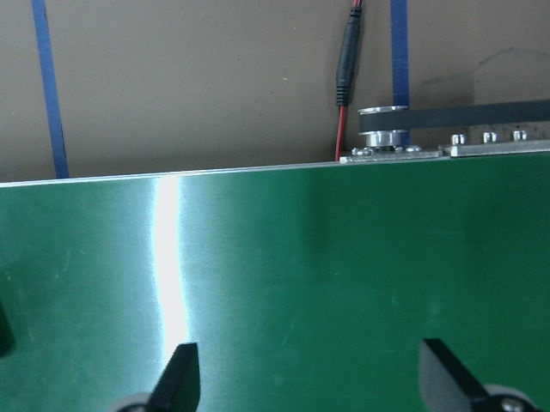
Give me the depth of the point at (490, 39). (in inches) 9.4 in
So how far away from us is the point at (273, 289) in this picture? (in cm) 21.5 cm
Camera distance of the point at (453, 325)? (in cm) 20.4 cm
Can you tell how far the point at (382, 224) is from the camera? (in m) 0.201 m
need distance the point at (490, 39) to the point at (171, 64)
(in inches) 8.0 in
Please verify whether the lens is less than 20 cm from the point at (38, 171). nope
